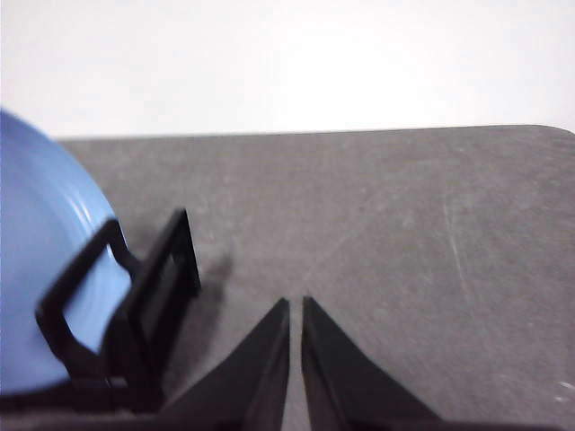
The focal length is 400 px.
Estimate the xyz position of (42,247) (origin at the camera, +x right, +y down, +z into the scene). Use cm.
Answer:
(-18.9, 2.5, 30.6)

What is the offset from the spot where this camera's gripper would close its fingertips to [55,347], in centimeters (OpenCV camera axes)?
(-13.7, 4.6, 10.7)

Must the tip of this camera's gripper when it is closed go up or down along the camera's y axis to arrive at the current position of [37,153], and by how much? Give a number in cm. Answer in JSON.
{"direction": "up", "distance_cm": 7.7}

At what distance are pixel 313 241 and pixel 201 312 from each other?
0.14m

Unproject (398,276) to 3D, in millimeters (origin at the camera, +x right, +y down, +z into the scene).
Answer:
(91, 54, 355)

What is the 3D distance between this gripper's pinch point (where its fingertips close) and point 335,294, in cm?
21.8

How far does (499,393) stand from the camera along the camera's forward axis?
25.1cm

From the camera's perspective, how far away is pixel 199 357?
285 mm

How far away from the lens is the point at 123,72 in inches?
26.29

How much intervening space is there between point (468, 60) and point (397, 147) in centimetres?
18.7

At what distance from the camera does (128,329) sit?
21.6cm

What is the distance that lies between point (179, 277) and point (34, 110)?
0.58 metres

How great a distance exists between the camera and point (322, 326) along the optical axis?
0.10 m

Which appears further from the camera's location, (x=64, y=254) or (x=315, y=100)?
(x=315, y=100)

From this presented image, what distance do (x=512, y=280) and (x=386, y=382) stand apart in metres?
0.32

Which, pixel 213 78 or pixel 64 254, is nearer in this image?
pixel 64 254

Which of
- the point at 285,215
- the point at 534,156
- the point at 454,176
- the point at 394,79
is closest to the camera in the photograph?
the point at 285,215

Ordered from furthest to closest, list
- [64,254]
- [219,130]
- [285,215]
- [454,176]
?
1. [219,130]
2. [454,176]
3. [285,215]
4. [64,254]

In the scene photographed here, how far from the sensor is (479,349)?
0.924 feet

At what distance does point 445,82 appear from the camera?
67.2 cm

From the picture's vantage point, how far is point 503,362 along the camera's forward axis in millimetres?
271

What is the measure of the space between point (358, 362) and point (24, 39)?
779mm

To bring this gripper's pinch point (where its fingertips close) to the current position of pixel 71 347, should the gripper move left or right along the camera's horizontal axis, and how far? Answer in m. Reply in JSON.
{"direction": "left", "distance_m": 0.134}

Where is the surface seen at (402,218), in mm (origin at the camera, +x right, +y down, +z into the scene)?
(118, 5, 441)

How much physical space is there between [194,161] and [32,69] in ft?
1.07

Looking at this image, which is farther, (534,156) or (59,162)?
(534,156)

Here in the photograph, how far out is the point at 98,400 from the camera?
0.807ft
